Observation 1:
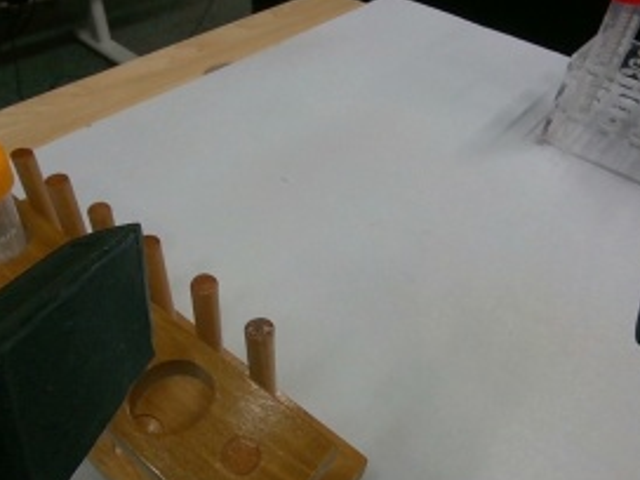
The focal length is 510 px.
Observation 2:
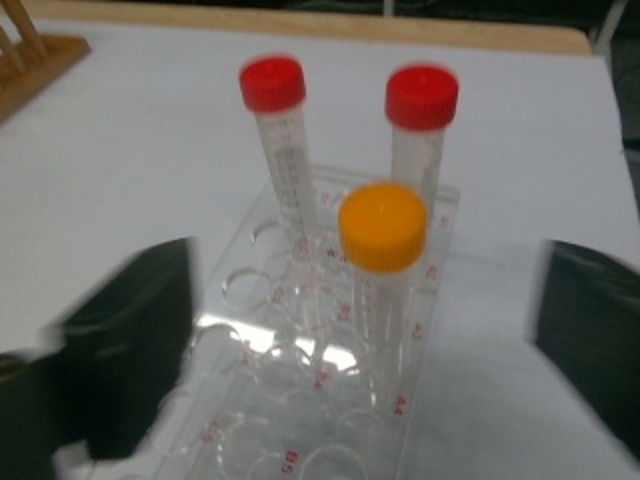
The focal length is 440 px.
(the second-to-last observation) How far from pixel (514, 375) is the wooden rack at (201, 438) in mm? ~171 mm
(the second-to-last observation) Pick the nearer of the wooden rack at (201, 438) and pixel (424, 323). the wooden rack at (201, 438)
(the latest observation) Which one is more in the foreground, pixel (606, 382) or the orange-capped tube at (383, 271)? pixel (606, 382)
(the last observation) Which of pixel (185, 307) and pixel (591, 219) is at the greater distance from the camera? pixel (591, 219)
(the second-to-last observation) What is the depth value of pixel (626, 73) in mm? ~340 mm
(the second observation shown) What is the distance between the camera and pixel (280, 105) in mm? ~138 mm
